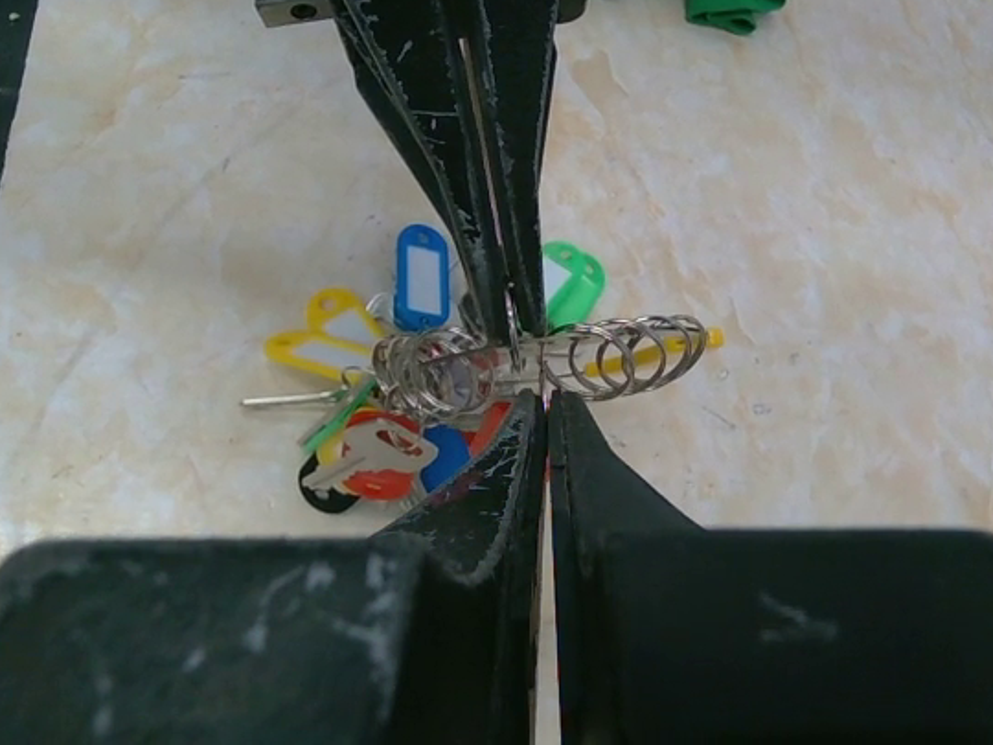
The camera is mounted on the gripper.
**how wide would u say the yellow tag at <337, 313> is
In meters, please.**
about 0.019 m

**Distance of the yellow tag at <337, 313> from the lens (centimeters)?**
about 27.8 cm

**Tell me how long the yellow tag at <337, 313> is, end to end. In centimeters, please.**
about 2.8 cm

